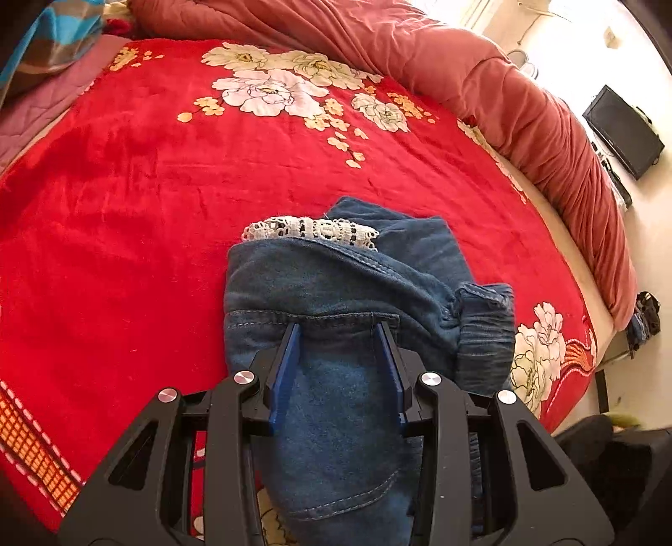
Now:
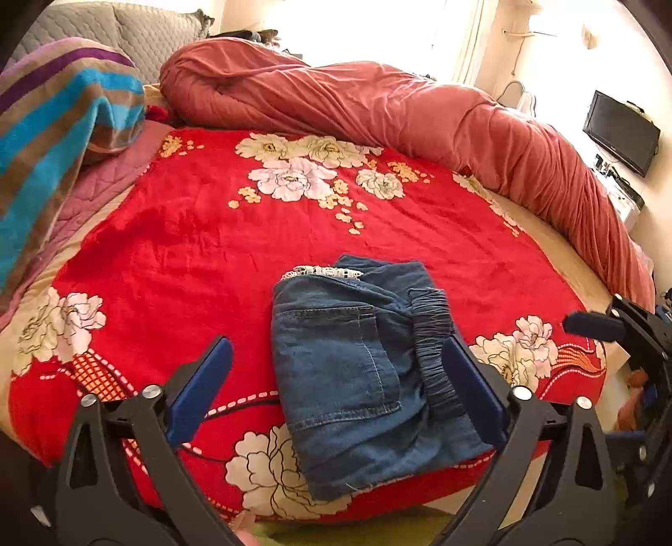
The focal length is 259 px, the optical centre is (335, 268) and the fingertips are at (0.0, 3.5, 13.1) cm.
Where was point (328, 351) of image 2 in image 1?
[326, 385]
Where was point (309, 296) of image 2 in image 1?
[293, 286]
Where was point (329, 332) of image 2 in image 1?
[325, 347]
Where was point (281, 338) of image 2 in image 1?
[244, 359]
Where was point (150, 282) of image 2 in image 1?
[53, 242]
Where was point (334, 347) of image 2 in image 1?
[336, 377]
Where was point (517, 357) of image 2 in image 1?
[537, 355]
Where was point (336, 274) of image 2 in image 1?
[339, 236]
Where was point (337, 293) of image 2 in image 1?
[340, 279]
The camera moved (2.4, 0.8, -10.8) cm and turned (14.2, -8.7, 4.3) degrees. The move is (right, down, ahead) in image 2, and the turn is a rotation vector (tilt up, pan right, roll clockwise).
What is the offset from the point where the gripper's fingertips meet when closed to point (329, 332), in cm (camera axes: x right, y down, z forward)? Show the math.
Same point in image 1: (325, 347)
Lens distortion: small
Without the rotation = (325, 347) rotated by (-14.2, 8.7, -4.3) degrees = (375, 425)
Parallax in y = 425 - 332 = 93 px
Pixels from centre = 425 - 268 = 157 px
Depth = (focal length × move down - pixels from centre × move ahead) / parallax = (259 × 0.8 - 157 × (-10.8)) / 93 = (207.2 - (-1695.6)) / 93 = 1902.8 / 93 = 20.5 cm
Right of the camera = (x - centre x) × depth / focal length = (329 - 335) × 20.5 / 259 = -0.5 cm
Down from the camera = (y - centre y) × depth / focal length = (332 - 268) × 20.5 / 259 = 5.1 cm
From the fingertips = (right, down, depth) - fingertips = (-0.5, 5.1, 20.5) - (0.0, 3.5, 13.1) = (-0.5, 1.6, 7.4) cm
If I closed now, would that point be between the fingertips? no
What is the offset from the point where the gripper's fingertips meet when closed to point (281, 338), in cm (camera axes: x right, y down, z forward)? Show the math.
Same point in image 1: (244, 359)
Lens distortion: small
Without the rotation = (244, 359) rotated by (-14.2, 8.7, -4.3) degrees = (288, 440)
Parallax in y = 440 - 338 = 102 px
Pixels from centre = 440 - 268 = 172 px
Depth = (focal length × move down - pixels from centre × move ahead) / parallax = (259 × 0.8 - 172 × (-10.8)) / 102 = (207.2 - (-1857.6)) / 102 = 2064.8 / 102 = 20.2 cm
Right of the camera ≈ -4.4 cm
Down from the camera ≈ 5.7 cm
From the fingertips = (right, down, depth) - fingertips = (-4.4, 5.7, 20.2) - (0.0, 3.5, 13.1) = (-4.4, 2.2, 7.1) cm
If I closed now, would that point be between the fingertips? no
